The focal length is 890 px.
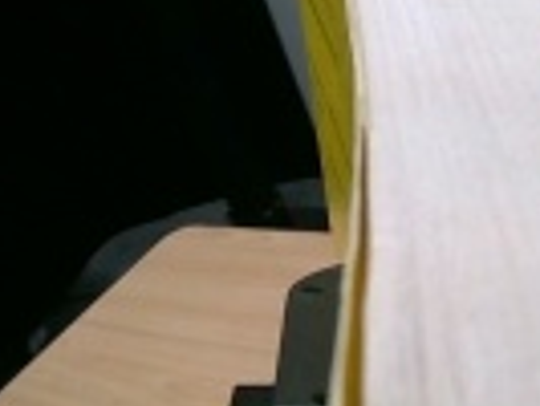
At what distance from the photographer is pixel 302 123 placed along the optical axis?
1846mm

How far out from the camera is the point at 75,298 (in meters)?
1.937

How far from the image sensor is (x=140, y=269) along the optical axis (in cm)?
79.2

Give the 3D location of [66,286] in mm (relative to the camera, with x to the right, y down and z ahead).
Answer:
(-424, 180, 1908)

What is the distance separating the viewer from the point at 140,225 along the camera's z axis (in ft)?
6.560

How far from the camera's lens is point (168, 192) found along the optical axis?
1.981m

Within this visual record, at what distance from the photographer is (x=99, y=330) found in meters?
0.732

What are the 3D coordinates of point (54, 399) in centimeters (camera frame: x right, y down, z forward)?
(-16.0, 14.9, 66.9)

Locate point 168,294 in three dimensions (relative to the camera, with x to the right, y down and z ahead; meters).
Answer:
(-0.082, 0.077, 0.739)

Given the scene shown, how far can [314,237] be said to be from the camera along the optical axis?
719 mm

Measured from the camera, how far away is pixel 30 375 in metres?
0.715

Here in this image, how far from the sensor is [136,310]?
28.88 inches
